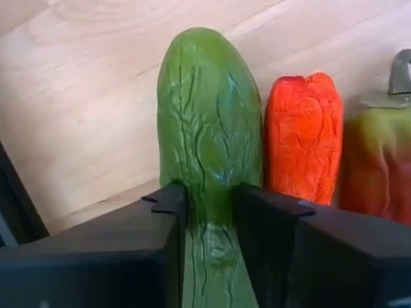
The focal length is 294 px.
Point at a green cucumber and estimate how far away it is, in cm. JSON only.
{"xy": [208, 118], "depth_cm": 9.3}
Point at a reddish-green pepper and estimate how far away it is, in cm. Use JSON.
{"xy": [405, 154], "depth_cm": 10.2}
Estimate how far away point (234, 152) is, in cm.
9.5
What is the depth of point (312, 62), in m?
0.118
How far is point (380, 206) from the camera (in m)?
0.106
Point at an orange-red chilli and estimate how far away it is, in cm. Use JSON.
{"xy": [302, 134], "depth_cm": 10.2}
